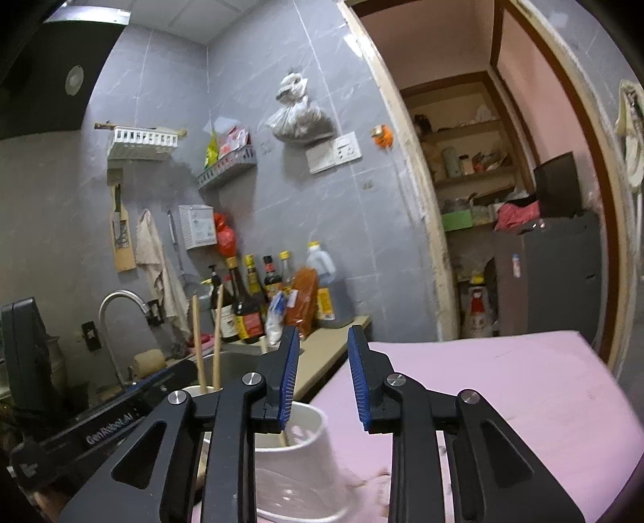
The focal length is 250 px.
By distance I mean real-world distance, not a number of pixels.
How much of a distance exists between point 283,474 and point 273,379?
0.113 meters

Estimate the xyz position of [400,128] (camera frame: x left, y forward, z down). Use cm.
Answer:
(-23.0, 59.7, -39.8)

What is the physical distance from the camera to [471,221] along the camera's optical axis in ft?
4.868

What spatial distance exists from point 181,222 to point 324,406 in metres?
0.774

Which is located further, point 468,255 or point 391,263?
point 468,255

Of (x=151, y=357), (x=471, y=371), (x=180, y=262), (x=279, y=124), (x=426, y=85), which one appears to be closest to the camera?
(x=471, y=371)

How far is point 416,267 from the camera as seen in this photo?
2.137 feet

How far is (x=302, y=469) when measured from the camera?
12.5cm

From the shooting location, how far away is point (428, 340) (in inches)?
26.21

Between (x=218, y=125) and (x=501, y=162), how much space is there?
1.893 metres

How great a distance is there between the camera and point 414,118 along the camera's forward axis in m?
1.626

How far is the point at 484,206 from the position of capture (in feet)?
4.876

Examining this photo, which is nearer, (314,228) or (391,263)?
(391,263)

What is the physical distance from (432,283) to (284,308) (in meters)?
0.428

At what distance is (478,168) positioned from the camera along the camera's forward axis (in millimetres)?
1484

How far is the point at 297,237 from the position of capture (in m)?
0.819

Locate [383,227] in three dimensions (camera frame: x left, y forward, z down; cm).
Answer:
(-18.1, 67.5, -11.6)

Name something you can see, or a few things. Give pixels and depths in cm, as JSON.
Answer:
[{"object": "chopsticks", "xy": [217, 342], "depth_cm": 25.0}, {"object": "holder", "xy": [298, 463], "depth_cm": 12.4}]
